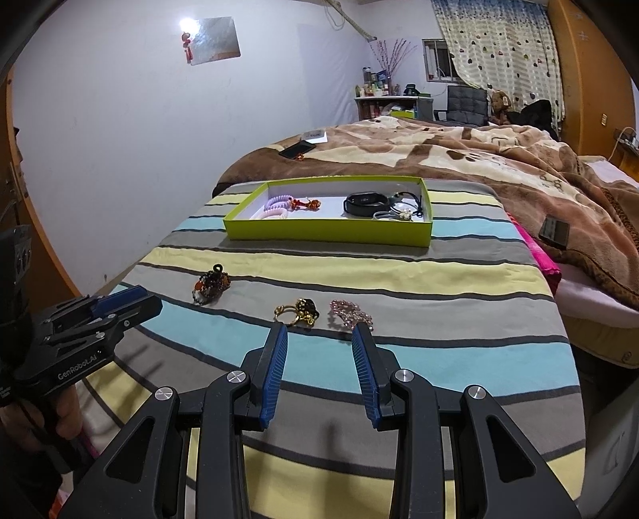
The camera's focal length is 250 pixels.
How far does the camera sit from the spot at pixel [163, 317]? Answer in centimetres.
Roughly 23.9 cm from the viewpoint.
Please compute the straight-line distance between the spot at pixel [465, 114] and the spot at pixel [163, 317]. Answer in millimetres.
About 2684 mm apart.
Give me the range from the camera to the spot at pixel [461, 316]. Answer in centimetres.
It's 18.3 cm away.
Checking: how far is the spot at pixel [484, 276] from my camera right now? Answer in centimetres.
Somewhere near 21.0 cm.
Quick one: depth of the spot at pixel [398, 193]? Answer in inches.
About 14.0 in from the camera.
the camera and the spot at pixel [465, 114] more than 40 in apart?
yes
